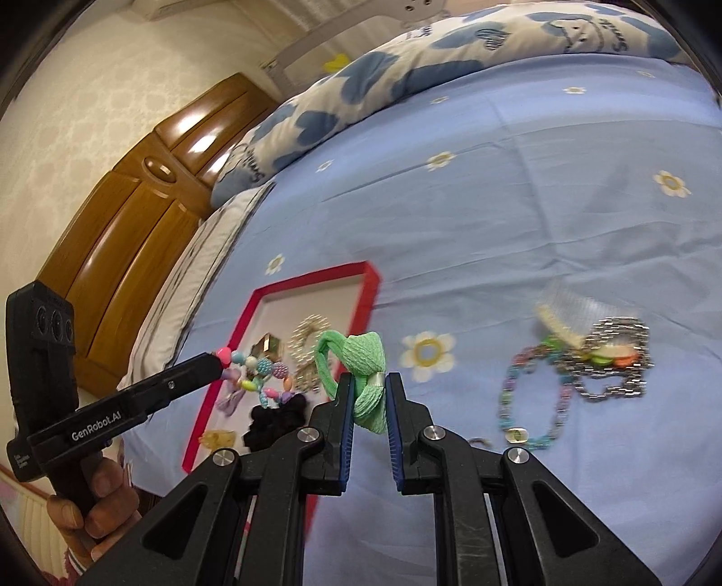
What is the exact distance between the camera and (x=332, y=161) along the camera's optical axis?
1.962 ft

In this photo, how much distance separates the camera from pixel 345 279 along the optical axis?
1.044 feet

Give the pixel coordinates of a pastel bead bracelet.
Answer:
[533,406]

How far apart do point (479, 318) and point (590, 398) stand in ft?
0.354

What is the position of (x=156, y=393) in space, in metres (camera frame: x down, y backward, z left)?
(0.048, -0.120, 0.120)

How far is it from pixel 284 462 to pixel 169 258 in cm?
109.4

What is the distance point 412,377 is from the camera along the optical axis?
211 millimetres

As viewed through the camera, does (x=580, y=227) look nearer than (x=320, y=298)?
Yes

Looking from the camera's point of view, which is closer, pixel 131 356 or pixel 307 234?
pixel 307 234

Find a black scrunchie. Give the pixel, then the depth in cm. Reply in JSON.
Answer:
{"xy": [275, 419], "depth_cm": 23.8}

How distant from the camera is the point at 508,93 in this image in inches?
14.69

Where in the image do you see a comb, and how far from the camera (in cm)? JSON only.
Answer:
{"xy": [560, 325], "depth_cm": 15.6}

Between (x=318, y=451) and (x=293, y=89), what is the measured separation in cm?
186.4

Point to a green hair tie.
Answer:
(361, 361)

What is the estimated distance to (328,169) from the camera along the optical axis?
1.895ft

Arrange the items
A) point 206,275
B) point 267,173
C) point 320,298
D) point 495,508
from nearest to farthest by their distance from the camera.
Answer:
1. point 495,508
2. point 320,298
3. point 206,275
4. point 267,173

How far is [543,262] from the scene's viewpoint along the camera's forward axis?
198mm

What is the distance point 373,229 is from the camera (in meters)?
0.354

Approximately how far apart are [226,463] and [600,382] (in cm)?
20.1

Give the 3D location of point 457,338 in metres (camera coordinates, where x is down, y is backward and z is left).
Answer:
(0.023, -0.209, -0.071)

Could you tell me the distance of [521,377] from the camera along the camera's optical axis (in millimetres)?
165

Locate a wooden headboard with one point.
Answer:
(127, 235)
